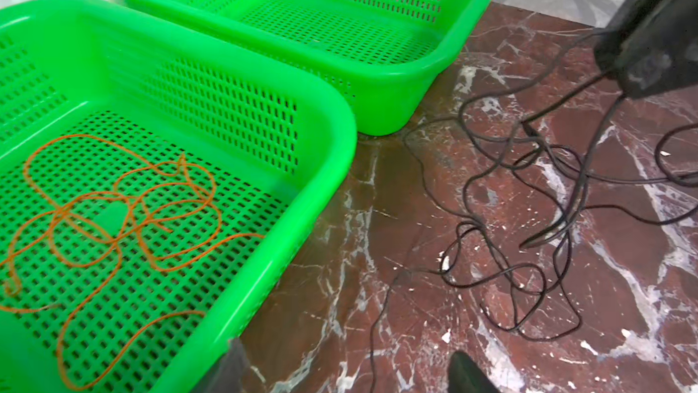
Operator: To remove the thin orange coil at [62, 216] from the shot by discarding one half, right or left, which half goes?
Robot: left
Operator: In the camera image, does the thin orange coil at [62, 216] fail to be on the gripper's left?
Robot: no
